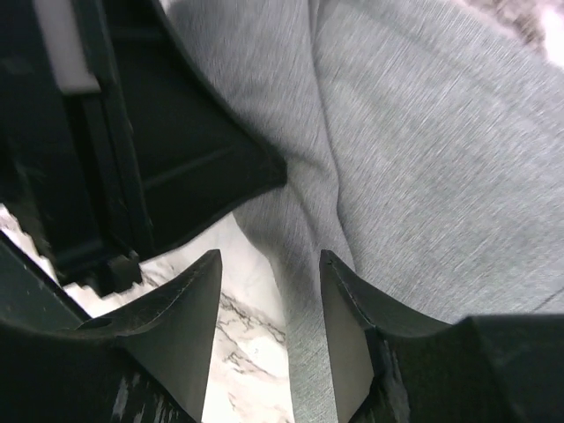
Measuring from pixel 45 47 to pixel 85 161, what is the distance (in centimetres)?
2.3

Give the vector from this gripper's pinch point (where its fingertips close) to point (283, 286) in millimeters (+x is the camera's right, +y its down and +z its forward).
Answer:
(5, 20, 37)

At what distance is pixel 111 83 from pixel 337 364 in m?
0.098

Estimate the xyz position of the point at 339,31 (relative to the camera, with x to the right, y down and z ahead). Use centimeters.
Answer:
(2.5, -8.4, 15.8)

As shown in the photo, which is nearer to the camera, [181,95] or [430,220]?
[181,95]

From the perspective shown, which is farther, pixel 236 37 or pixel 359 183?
pixel 359 183

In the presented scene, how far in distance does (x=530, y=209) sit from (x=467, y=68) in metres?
0.071

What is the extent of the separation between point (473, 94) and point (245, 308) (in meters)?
0.170

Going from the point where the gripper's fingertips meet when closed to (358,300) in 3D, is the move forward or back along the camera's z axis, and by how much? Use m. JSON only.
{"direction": "back", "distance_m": 0.060}

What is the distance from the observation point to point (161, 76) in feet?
0.331

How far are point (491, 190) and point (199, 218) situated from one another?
0.439ft

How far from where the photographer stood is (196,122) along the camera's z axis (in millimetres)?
115

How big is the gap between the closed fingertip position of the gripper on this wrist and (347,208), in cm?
5.6

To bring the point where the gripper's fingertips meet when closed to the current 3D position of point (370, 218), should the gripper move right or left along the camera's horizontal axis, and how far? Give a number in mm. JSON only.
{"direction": "right", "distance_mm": 51}

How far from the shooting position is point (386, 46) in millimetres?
155

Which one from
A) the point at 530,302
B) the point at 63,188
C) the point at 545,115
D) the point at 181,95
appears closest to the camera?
the point at 63,188

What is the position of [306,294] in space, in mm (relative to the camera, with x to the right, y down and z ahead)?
(11, 42, 180)

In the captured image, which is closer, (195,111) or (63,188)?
(63,188)

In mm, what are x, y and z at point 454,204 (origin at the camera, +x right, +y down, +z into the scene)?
(83, -4, 168)

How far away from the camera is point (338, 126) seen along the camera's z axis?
0.171 meters

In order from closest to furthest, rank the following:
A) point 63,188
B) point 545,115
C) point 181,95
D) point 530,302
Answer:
point 63,188
point 181,95
point 545,115
point 530,302

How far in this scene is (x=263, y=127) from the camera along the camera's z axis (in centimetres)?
15.9

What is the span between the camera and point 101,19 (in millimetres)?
69

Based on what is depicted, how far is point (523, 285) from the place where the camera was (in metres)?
0.170

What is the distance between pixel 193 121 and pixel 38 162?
5.5cm

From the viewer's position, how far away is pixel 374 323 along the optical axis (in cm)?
7.3

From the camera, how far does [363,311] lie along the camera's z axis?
0.270ft
